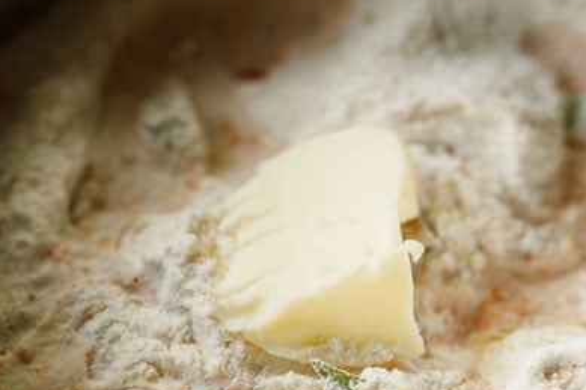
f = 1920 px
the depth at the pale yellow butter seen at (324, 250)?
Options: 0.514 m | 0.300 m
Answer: 0.300 m
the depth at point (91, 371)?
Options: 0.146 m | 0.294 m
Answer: 0.294 m
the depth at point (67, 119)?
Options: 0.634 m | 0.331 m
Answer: 0.331 m
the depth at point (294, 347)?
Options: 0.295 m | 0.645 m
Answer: 0.295 m
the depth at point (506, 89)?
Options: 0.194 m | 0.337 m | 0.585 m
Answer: 0.337 m
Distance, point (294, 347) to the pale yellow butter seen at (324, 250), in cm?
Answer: 1.6 cm
